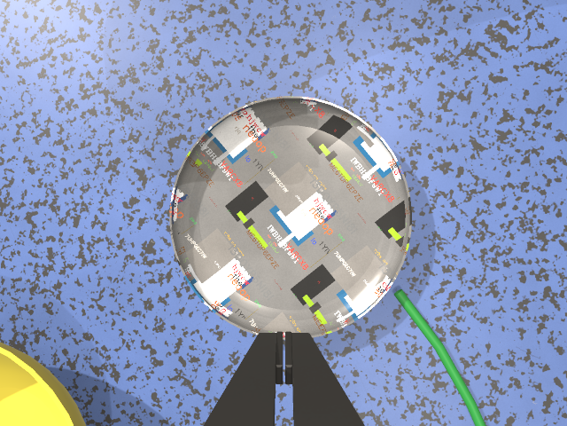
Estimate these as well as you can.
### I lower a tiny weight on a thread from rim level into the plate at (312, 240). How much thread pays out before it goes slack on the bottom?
0.013 metres

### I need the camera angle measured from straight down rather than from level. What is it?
6°

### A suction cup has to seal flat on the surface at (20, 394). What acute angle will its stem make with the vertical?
0°

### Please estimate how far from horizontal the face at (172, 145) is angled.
0°

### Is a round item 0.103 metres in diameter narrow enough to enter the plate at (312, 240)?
Yes

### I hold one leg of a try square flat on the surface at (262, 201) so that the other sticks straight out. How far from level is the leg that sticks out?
90°

